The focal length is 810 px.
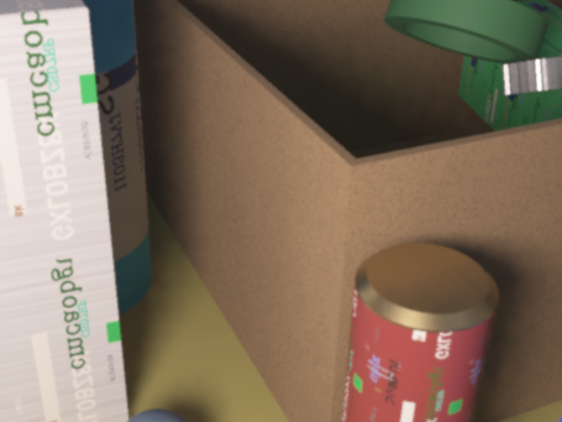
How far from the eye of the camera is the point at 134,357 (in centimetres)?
45.9

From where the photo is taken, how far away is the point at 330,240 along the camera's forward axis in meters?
0.330

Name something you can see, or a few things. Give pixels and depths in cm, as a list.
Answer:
- box (16, 192): 32.8 cm
- can (413, 379): 29.6 cm

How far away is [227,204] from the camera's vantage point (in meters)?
0.443

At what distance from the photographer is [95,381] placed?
0.393 meters

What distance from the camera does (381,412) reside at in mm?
310

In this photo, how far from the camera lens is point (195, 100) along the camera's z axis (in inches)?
18.08

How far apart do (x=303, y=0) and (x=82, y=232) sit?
1.018ft

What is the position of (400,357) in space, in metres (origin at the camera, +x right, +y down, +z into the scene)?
(0.043, 0.052, 0.292)

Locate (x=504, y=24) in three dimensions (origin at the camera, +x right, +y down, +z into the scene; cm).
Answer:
(13.3, -11.1, 48.9)

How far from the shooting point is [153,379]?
44.4 centimetres

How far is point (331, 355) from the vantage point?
0.352 m
